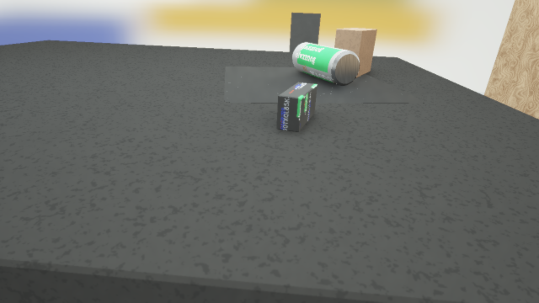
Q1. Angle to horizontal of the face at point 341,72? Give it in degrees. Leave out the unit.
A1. 90

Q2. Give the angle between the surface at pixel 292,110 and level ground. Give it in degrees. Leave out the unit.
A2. 90

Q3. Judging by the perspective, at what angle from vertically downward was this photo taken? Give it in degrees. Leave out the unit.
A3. 66

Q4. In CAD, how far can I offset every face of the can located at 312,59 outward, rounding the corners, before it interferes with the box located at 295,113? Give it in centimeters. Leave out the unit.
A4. 14.8

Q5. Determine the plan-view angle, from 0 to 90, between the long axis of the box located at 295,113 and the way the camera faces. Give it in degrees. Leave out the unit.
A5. 19

